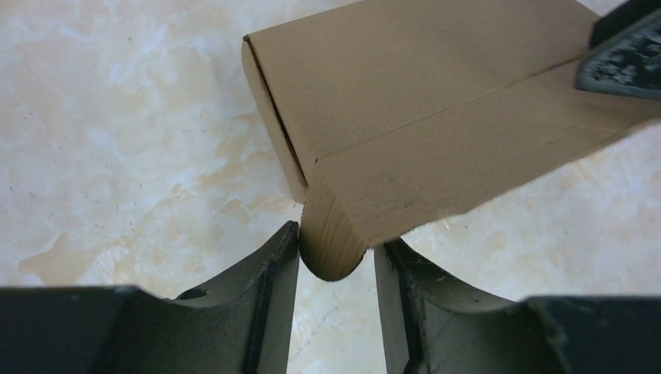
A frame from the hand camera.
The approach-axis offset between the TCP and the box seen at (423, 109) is 1.2 in.
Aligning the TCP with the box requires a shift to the right.
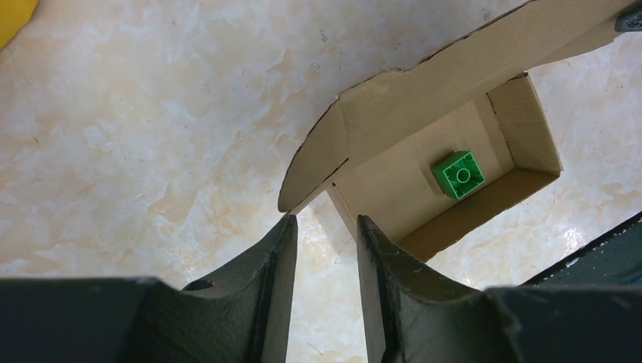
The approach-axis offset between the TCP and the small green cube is 4.6 in.
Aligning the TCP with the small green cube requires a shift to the right.
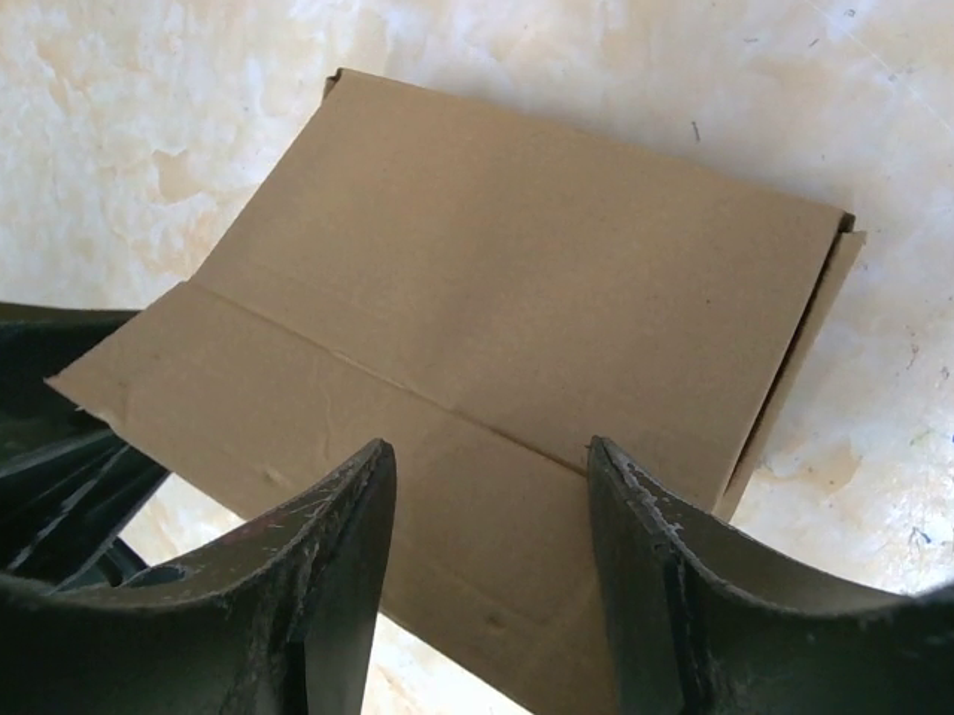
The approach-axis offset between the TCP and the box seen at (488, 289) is 2.0 in.
